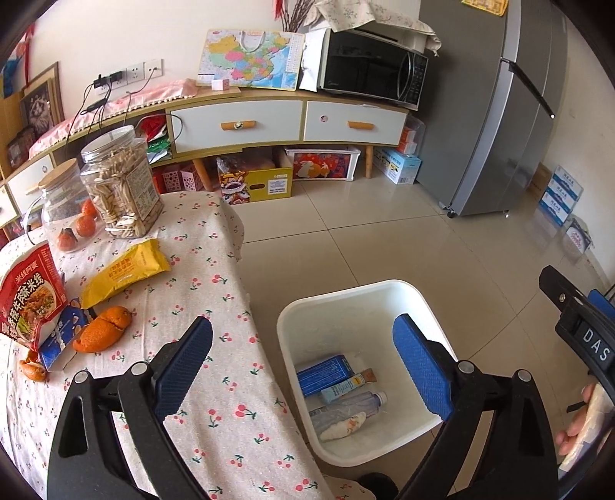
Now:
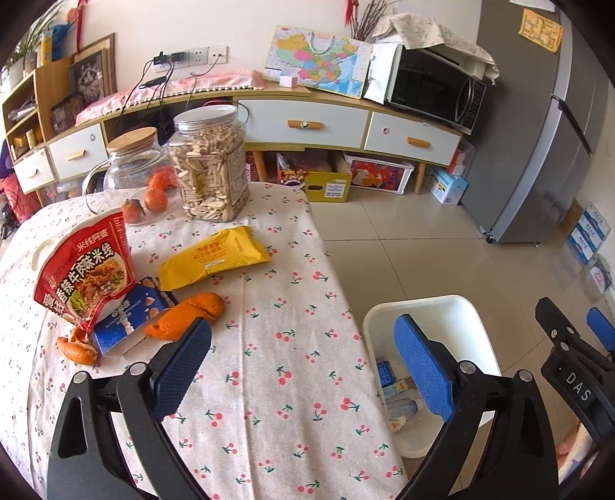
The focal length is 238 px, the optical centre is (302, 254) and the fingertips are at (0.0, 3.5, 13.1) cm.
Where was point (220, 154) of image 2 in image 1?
[118, 175]
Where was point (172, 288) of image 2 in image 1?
[89, 306]
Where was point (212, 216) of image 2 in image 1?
[127, 233]
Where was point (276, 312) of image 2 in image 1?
[173, 320]
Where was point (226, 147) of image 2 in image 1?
[124, 168]
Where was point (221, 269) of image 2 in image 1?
[125, 283]
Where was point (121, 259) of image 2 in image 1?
[50, 285]
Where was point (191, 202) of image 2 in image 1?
[109, 223]
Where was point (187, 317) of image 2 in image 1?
[99, 330]
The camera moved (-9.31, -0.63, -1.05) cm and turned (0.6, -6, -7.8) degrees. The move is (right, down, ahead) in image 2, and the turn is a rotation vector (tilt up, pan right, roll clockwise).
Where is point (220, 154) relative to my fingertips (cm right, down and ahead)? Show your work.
Same point in image 1: (118, 175)
Lens distortion: too large to triangulate
Depth by eye ≈ 25.1 cm
Right of the camera ≈ -9.8 cm
Down from the camera ≈ -11.9 cm
From the fingertips = (right, down, depth) - fingertips = (-9.8, -11.9, 25.1) - (0.0, 3.5, 13.1) = (-9.8, -15.4, 12.0) cm
Would closing now pinch that exact spot? no
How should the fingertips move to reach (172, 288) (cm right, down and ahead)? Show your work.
Same point in image 1: (89, 306)
Lens distortion: too large to triangulate
Depth by eye ≈ 21.5 cm
Right of the camera ≈ -13.3 cm
Down from the camera ≈ 3.5 cm
From the fingertips = (right, down, depth) - fingertips = (-13.3, 3.5, 21.5) - (0.0, 3.5, 13.1) = (-13.3, 0.0, 8.4) cm
Would closing now pinch that exact spot? no
